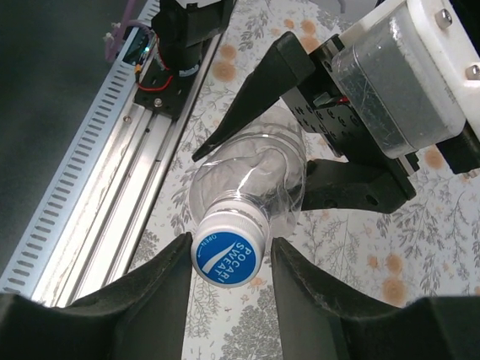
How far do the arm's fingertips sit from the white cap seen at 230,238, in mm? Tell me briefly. approx 20 mm
